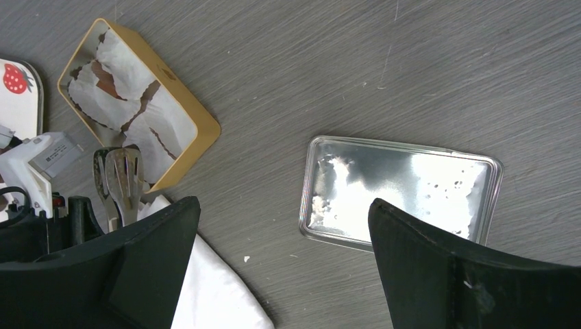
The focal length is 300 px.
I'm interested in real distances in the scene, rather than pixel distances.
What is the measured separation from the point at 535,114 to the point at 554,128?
2.1 centimetres

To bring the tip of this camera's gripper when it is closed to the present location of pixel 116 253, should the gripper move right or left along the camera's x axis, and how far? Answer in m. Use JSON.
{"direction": "left", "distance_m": 0.044}

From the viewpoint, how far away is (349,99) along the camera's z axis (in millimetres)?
324

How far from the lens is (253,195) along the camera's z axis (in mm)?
372

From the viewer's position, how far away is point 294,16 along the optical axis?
0.33 meters

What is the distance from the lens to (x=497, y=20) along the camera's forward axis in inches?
10.82

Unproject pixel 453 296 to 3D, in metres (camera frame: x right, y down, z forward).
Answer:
(0.042, 0.032, 0.073)

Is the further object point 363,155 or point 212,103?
point 212,103

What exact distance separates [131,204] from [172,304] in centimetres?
25.9

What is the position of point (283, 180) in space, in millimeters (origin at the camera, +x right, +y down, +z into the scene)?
(-3, 15, 358)

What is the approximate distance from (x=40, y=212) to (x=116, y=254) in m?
0.24

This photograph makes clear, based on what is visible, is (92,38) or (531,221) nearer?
(531,221)

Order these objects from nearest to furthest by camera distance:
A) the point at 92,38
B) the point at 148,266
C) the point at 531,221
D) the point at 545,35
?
the point at 148,266 → the point at 545,35 → the point at 531,221 → the point at 92,38

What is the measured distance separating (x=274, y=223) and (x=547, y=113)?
30.2 centimetres

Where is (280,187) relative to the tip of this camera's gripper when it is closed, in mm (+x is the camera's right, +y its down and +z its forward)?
(-5, 5, 211)

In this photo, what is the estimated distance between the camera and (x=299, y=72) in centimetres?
33.4

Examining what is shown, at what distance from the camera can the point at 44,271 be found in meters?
0.06

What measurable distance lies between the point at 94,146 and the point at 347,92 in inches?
14.61

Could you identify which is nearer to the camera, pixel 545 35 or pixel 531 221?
pixel 545 35

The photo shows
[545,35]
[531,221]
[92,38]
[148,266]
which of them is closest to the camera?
[148,266]

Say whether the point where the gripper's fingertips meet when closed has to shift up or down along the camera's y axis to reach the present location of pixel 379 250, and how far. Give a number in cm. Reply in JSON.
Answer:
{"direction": "down", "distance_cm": 1.8}

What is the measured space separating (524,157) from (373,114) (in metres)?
0.15

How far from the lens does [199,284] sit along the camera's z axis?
38.6cm

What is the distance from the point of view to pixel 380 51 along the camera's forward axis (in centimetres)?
30.7

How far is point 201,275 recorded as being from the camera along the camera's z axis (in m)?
0.38

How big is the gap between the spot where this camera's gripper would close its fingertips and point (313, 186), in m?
0.20

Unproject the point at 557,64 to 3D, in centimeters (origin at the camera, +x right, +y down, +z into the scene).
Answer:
(24.6, -9.5, 26.7)
